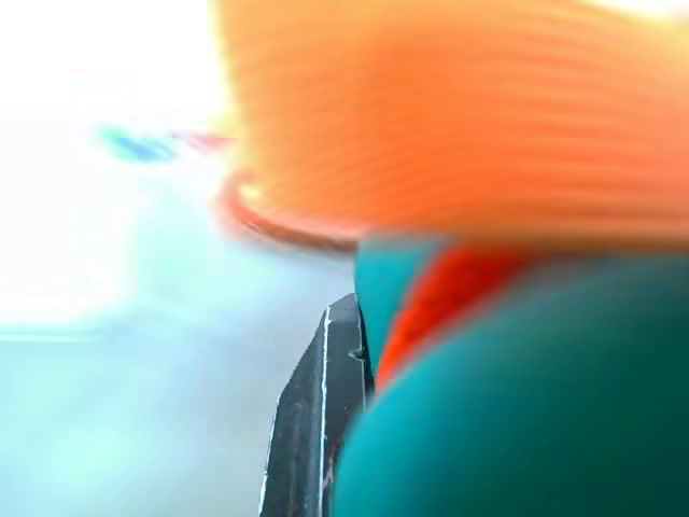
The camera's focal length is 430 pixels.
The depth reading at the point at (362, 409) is 6 cm.
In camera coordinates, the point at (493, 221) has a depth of 6 cm.
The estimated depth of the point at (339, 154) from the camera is 8 cm.
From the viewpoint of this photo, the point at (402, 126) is 7 cm away.
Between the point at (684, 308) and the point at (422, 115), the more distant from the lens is the point at (422, 115).
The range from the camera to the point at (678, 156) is 5 cm.
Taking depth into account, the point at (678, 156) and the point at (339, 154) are 5 cm apart.
